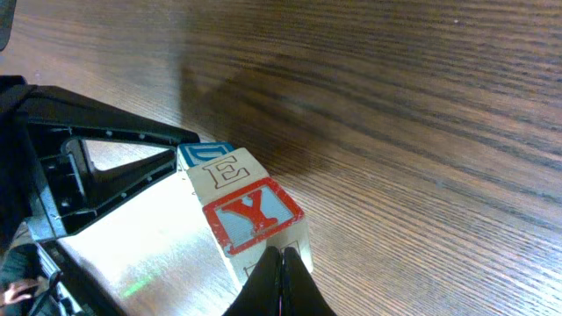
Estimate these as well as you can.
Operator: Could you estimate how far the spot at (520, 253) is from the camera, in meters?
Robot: Around 0.100 meters.
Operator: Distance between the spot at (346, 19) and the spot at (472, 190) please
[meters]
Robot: Just about 0.081 meters.
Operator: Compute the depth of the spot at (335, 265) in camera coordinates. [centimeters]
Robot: I'd say 14.7 centimeters.
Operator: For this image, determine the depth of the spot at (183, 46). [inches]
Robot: It's roughly 6.8 inches from the lens.
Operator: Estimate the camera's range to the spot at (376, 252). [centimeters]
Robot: About 13.2 centimeters.
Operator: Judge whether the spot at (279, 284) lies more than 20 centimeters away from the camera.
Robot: no
